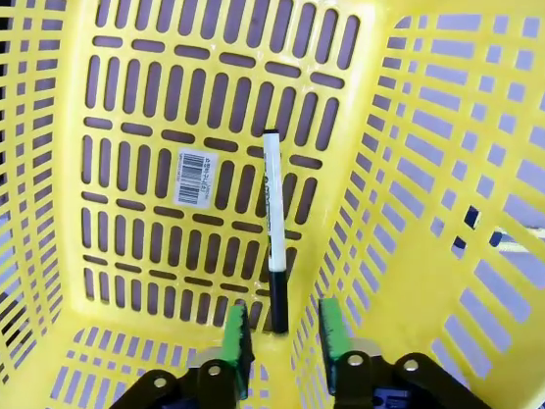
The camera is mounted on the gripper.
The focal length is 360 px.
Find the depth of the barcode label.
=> roughly 22.7 cm
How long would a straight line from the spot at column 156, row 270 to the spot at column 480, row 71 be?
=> roughly 24.3 cm
